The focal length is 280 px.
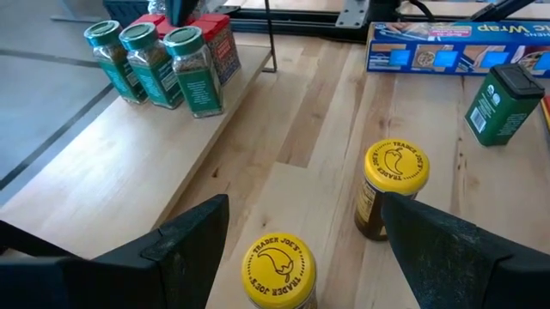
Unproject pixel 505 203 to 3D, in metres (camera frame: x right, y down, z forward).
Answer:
(0.249, 0.050, 0.299)

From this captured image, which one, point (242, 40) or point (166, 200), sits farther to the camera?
point (242, 40)

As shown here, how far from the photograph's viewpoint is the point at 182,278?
0.226 feet

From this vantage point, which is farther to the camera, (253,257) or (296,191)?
(296,191)

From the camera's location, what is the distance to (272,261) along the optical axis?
17.9 cm

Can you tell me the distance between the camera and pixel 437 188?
32.1 cm

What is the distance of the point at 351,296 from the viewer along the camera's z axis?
0.259 meters

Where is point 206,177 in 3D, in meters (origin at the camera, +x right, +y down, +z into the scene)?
(-0.094, 0.027, 0.373)

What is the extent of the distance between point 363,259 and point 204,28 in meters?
0.342

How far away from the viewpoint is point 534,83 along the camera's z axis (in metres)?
0.298

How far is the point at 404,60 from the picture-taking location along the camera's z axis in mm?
450

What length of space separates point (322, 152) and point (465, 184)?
17.1cm

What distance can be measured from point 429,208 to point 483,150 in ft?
1.104

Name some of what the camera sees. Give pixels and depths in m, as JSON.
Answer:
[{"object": "red tin", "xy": [222, 45], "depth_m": 0.393}, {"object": "green tin", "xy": [504, 102], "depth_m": 0.308}, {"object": "yellow-lidded jar", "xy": [279, 263], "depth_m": 0.177}]

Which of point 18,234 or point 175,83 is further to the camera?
point 175,83

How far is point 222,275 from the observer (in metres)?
0.286

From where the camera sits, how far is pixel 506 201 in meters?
0.301

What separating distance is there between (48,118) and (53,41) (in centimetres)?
146.0
